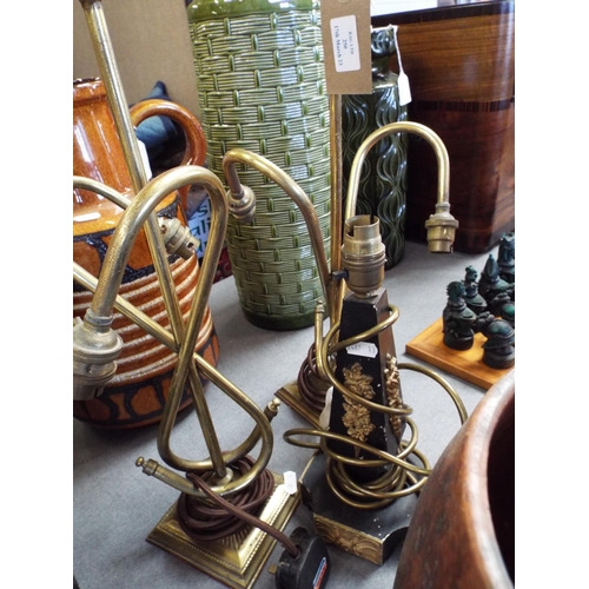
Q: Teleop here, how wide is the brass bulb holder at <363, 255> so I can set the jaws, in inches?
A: Around 1.2 inches, I'd say.
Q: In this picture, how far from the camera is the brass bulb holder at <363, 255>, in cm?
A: It's roughly 52.5 centimeters from the lens.
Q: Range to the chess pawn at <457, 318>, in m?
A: I'd estimate 0.793 meters.
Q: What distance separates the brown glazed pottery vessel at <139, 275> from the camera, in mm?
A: About 673 millimeters.
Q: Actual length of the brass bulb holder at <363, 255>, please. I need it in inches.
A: That's around 2.4 inches.
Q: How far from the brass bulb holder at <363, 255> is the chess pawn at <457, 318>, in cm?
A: That's roughly 30.2 centimeters.
